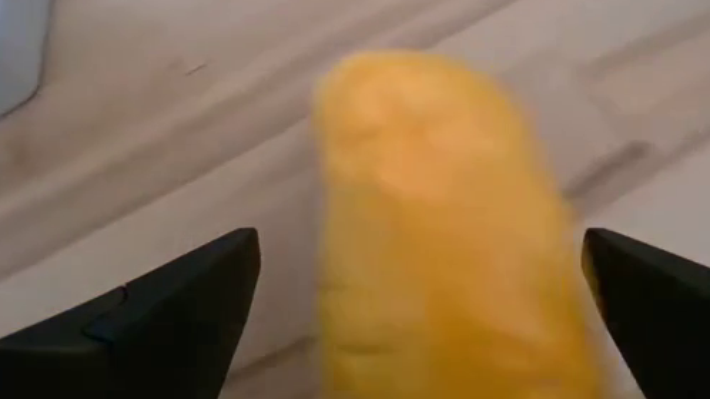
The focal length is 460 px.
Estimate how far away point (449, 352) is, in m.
0.080
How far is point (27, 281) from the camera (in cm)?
12.9
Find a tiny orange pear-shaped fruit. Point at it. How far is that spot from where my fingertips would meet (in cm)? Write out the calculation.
Where the fingertips would meet: at (425, 253), depth ≈ 11.0 cm
Tiny orange pear-shaped fruit: at (456, 341), depth ≈ 8.0 cm
Forward = object depth - fingertip depth = 8.0 - 11.0 = -3.0 cm
Right of the fingertips ≈ 0.3 cm
Down from the fingertips ≈ 1.0 cm
Distance = √(forward² + right² + down²) = √((-3.0)² + 0.3² + 1.0²) = 3.2 cm
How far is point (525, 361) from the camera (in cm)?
7.9
